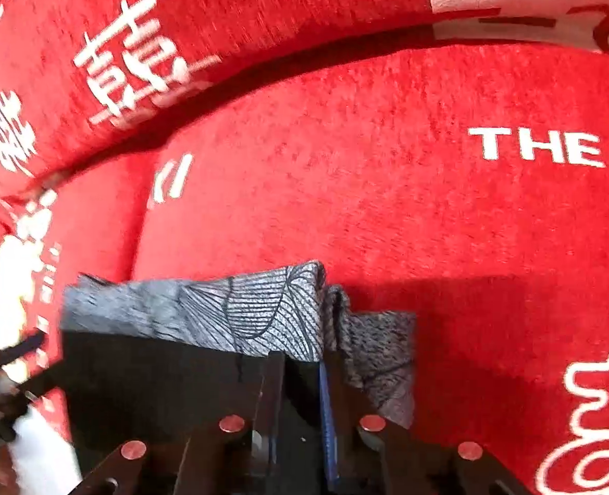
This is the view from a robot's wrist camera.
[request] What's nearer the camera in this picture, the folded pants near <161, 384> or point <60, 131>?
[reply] folded pants near <161, 384>
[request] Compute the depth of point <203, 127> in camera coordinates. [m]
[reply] 0.32
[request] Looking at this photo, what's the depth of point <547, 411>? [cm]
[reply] 12
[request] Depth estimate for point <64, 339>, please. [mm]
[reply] 198
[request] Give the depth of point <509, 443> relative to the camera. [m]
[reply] 0.12
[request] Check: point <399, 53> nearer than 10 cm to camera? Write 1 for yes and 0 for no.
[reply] 0
